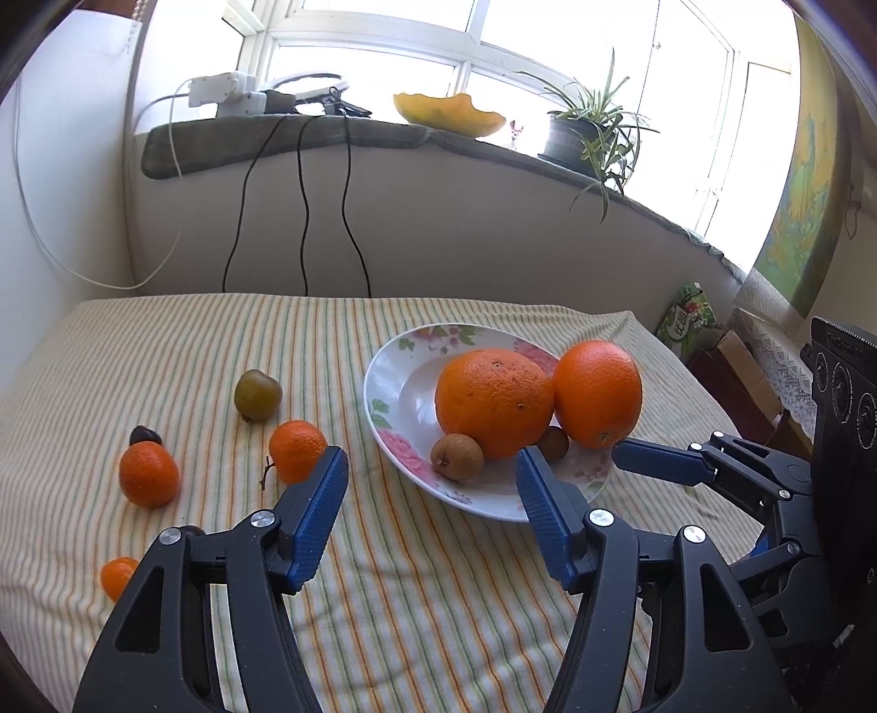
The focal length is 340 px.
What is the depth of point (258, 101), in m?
0.313
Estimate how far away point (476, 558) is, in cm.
15.6
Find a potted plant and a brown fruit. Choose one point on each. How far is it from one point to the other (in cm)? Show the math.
Potted plant: at (592, 137), depth ≈ 40.5 cm
Brown fruit: at (455, 456), depth ≈ 16.7 cm
Difference across the image ≈ 48.0 cm
Depth difference = 40.5 - 16.7 = 23.8 cm
Distance = sqrt(difference across the image^2 + depth difference^2) = sqrt(48.0^2 + 23.8^2) = 53.6 cm
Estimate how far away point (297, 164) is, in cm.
35.6
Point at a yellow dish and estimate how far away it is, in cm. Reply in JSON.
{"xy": [455, 114], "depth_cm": 37.5}
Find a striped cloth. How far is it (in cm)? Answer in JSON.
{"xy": [431, 607], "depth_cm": 13.1}
